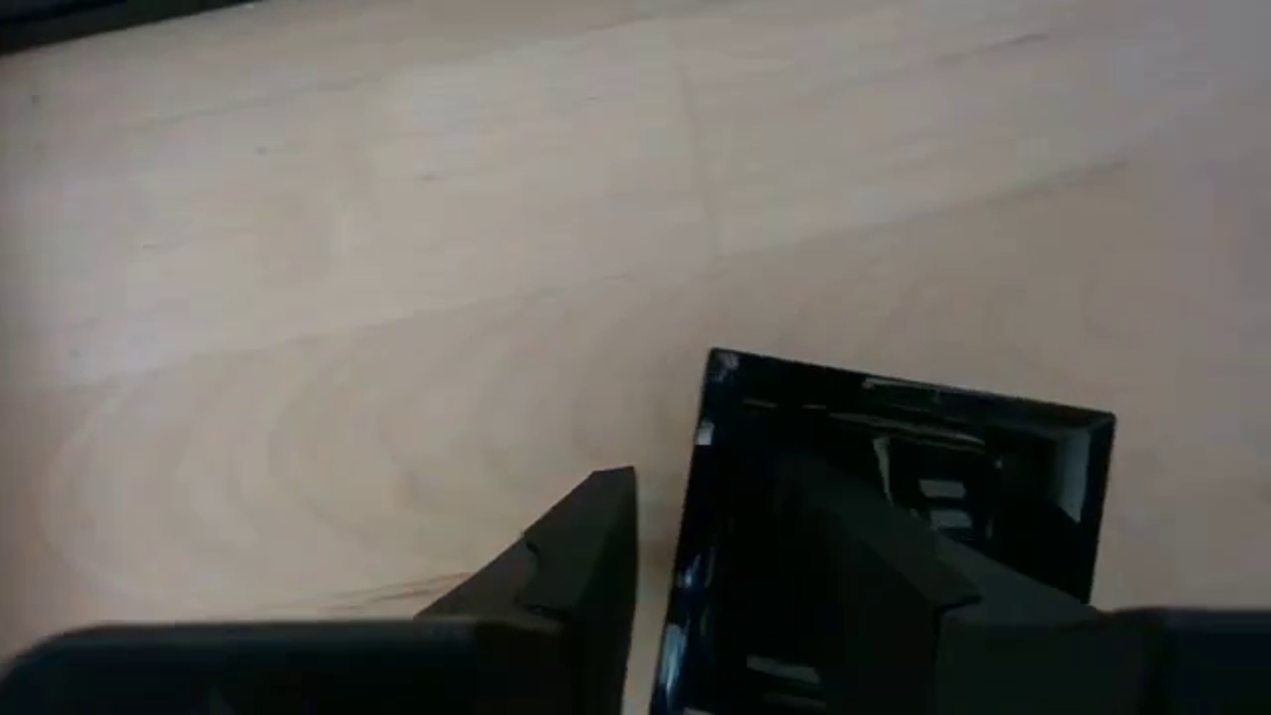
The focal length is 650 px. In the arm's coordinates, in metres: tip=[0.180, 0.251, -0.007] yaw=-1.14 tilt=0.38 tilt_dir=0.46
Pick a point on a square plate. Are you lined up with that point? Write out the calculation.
Square plate: at (745, 501)
Spot straight below the gripper: (700, 476)
Error right in the image ≈ 0.005 m
Error up in the image ≈ 0.000 m
Image right, in the arm's axes = (cos(yaw), sin(yaw)) = (cos(-1.14), sin(-1.14)) = (0.418, -0.909)
Image up, in the arm's axes = (-sin(yaw), cos(yaw)) = (0.909, 0.418)
Move = error right × image right + error up × image up = 0.005 × (0.418, -0.909) + 0.000 × (0.909, 0.418) = (0.002, -0.005) m
Target = tip + move = (0.180, 0.251) + (0.002, -0.005) = (0.182, 0.246) m
Length of the move = √(0.002² + (-0.005)²) = 0.005 m
Lined up (within 0.02 m)? 0.005 < 0.02, so yes
